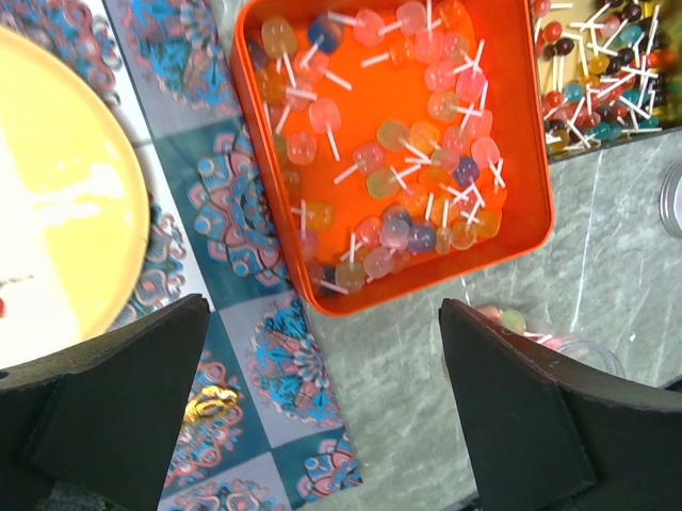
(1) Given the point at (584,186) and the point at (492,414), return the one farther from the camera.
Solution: The point at (584,186).
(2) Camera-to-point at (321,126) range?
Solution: 281mm.
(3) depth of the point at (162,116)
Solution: 255mm.
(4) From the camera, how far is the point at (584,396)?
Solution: 64mm.
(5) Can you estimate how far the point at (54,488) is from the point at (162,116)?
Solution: 230mm.
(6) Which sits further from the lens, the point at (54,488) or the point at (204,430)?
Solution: The point at (204,430).
